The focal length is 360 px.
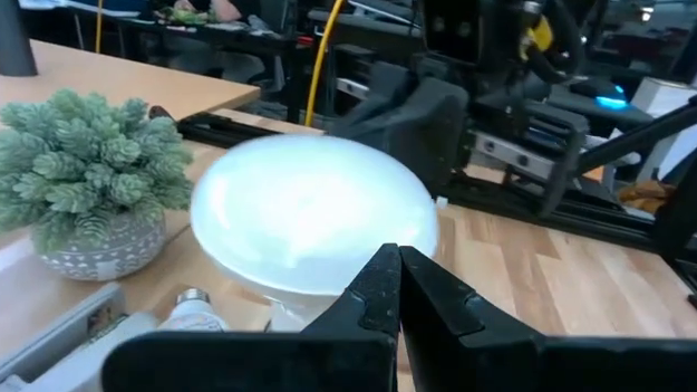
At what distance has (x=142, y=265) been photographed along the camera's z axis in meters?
0.303

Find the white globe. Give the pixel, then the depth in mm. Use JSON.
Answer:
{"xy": [315, 221], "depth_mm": 133}

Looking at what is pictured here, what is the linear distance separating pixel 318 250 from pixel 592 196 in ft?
1.880

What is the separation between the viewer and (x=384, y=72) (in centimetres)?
22.4

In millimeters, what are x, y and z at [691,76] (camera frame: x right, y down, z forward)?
(2503, -870, 2570)

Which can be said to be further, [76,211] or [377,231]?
[76,211]

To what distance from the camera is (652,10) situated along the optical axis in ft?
9.121

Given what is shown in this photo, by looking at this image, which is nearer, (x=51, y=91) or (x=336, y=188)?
(x=336, y=188)

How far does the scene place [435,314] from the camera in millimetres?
66

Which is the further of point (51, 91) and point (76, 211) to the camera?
point (51, 91)

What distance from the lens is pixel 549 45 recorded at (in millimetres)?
231

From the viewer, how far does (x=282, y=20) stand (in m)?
2.022

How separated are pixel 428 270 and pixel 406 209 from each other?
6.2 cm

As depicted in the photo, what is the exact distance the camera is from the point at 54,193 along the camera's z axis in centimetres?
22.6

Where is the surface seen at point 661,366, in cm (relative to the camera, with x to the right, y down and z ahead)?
(3.0, 1.6, 3.3)

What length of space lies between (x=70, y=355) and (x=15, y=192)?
110 millimetres

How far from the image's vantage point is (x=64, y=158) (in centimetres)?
23.7

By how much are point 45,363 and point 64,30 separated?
2.484 m
